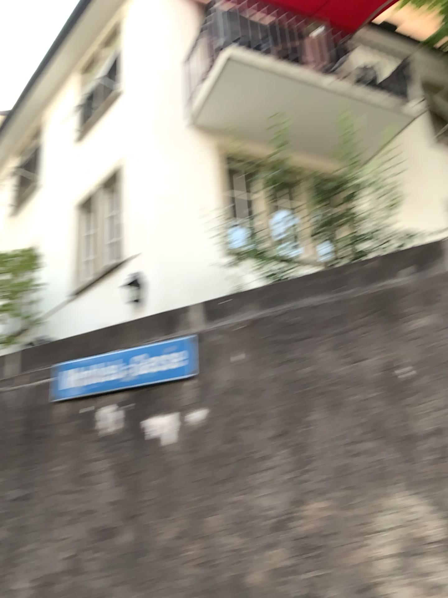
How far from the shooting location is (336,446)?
1.98 meters

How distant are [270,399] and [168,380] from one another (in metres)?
0.53

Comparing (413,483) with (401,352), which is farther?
(401,352)

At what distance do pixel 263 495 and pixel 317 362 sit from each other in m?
0.59

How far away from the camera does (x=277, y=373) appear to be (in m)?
2.20

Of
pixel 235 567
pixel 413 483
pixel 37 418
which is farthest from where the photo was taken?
pixel 37 418

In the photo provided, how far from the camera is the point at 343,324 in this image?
215cm

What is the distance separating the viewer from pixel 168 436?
2330mm

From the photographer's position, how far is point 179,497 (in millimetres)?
2195

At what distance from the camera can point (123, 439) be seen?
7.98ft

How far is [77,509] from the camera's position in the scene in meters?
2.40

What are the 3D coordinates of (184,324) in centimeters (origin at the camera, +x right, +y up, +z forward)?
(-20, -14, 250)

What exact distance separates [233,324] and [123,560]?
1146 millimetres

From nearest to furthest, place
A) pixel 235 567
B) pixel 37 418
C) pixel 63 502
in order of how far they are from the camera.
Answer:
pixel 235 567
pixel 63 502
pixel 37 418

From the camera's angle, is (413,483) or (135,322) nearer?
(413,483)

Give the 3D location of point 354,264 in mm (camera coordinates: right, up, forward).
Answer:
(580, 149, 2240)

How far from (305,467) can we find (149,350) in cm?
96

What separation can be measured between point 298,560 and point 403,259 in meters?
1.27

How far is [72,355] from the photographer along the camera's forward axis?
275 cm

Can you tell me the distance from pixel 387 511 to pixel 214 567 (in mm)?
730

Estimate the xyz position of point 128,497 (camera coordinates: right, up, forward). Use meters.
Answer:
(-0.44, -0.92, 2.31)

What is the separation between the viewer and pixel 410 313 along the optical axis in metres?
2.04
